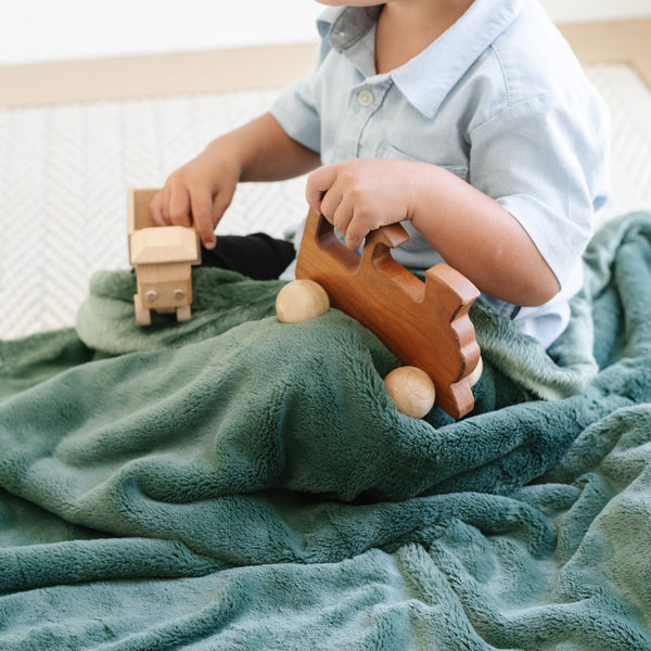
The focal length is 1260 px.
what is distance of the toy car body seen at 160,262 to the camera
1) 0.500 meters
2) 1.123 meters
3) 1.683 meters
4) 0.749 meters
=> 2) 1.123 meters
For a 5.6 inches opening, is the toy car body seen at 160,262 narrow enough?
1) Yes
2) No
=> 1) Yes
